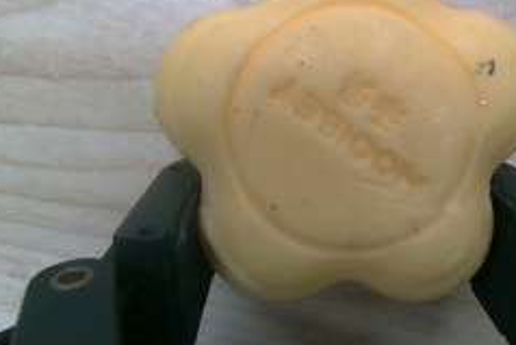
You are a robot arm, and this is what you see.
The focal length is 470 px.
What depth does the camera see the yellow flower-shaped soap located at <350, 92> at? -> The camera is 61 millimeters from the yellow flower-shaped soap located at <350, 92>.
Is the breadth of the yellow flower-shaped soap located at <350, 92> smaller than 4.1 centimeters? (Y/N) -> N
